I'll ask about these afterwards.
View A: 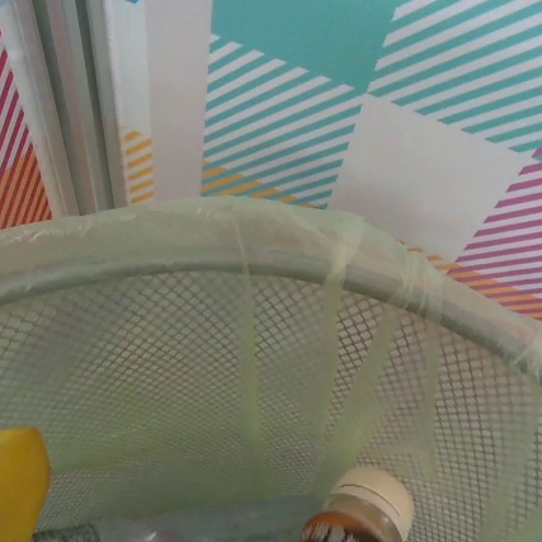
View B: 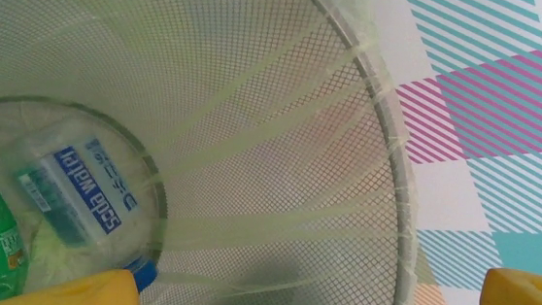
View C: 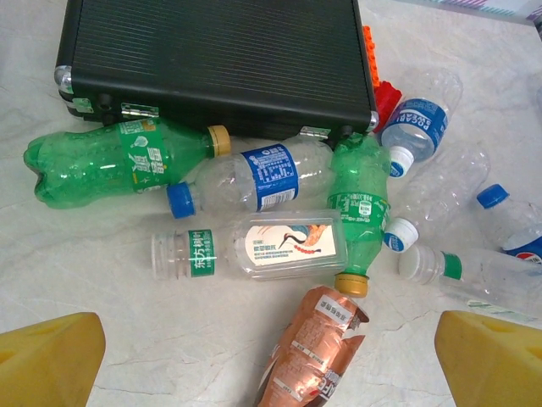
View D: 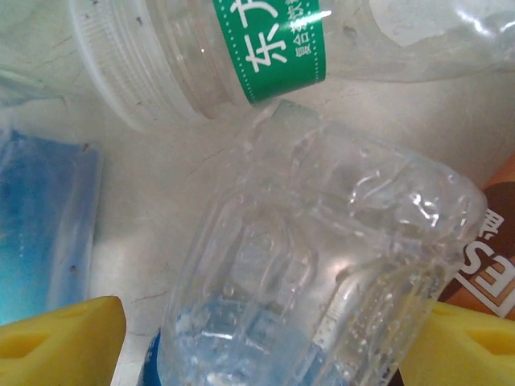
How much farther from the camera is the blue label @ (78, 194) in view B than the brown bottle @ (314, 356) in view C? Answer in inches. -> 2.1 inches
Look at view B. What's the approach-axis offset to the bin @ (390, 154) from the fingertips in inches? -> 5.1 inches
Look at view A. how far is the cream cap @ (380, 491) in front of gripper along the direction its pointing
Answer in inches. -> 2.6 inches
